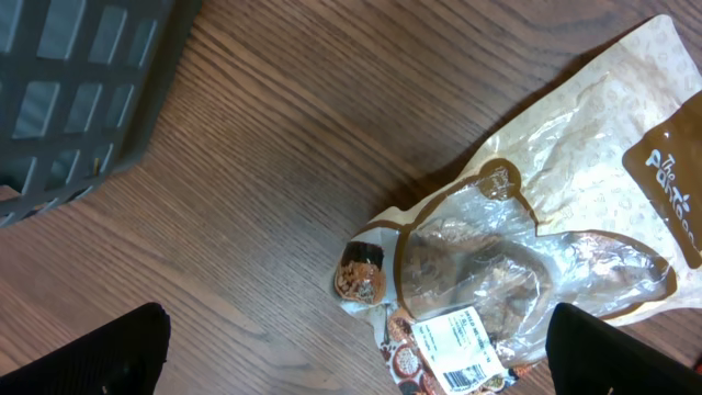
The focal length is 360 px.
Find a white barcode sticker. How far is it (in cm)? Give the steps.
Pixel: (456, 349)
Edges: (429, 364), (488, 336)
Size in pixels = sqrt((488 - 429)^2 + (364 - 336)^2) = 65 px
Real size ≈ 3.9 cm
Depth = focal length * real size / size in pixels = 360 * 3.9 / 65 = 21.6 cm
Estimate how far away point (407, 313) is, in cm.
21.0
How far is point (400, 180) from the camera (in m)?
0.223
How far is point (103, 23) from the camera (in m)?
0.156
